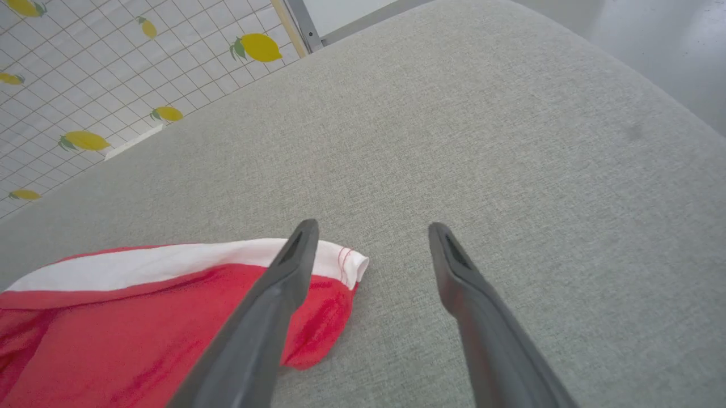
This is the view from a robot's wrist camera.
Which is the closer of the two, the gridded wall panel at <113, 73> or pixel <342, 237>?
pixel <342, 237>
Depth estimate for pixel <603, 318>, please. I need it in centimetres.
about 13.7 centimetres
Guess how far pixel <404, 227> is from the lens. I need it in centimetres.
about 18.3 centimetres
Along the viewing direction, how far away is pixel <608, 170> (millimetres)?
about 174 millimetres
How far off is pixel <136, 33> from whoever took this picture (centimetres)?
about 63.1 centimetres
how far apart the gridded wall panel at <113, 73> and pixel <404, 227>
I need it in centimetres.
about 89.3 centimetres
